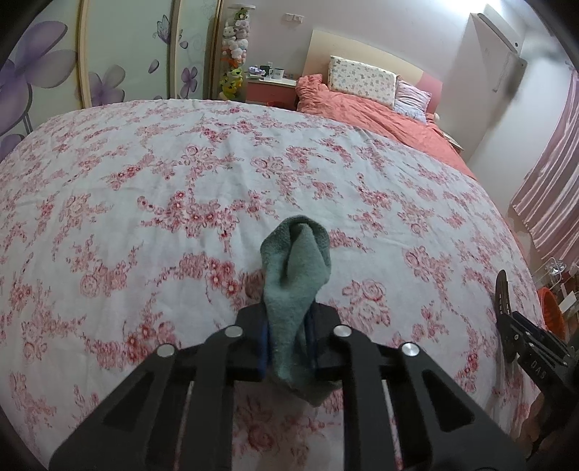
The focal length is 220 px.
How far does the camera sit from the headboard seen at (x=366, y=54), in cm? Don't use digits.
one hundred forty-three centimetres
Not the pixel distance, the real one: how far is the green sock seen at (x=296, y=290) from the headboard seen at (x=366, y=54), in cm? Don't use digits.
two hundred twenty-six centimetres
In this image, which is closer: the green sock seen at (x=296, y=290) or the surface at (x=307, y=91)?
the green sock seen at (x=296, y=290)
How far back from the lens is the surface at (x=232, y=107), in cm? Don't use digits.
twenty-nine centimetres
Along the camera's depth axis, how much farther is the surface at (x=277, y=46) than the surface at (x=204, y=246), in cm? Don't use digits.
one hundred thirty-three centimetres
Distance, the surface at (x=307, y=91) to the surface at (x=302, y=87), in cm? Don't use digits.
ten centimetres
